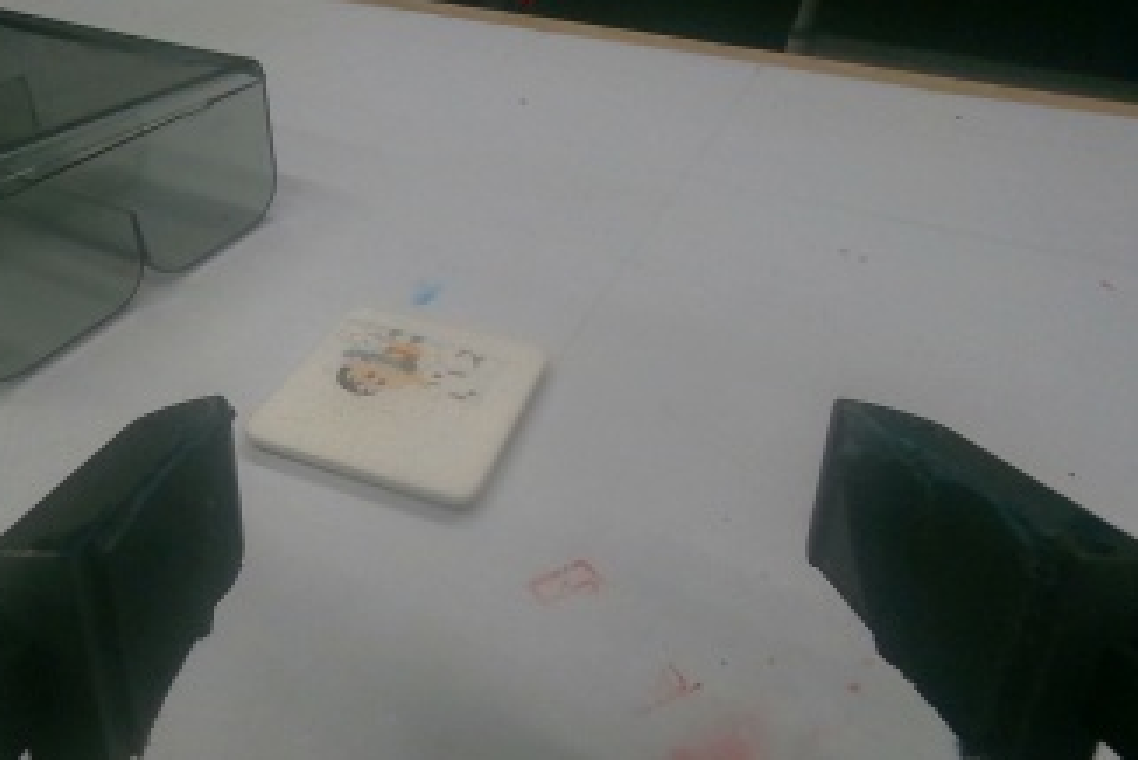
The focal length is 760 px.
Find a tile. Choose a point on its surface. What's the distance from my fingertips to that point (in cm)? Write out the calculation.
Where the fingertips would meet: at (524, 460), depth: about 11.2 cm
Tile: at (400, 404), depth: about 18.4 cm
Forward = object depth - fingertip depth = 18.4 - 11.2 = 7.2 cm
Right of the fingertips: about -2.4 cm
Down from the fingertips: about -0.9 cm
Total distance = sqrt(forward^2 + right^2 + down^2) = sqrt(7.2^2 + (-2.4)^2 + (-0.9)^2) = 7.6 cm
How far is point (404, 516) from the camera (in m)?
0.160
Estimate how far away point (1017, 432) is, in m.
0.183
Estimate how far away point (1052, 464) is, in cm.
17.5
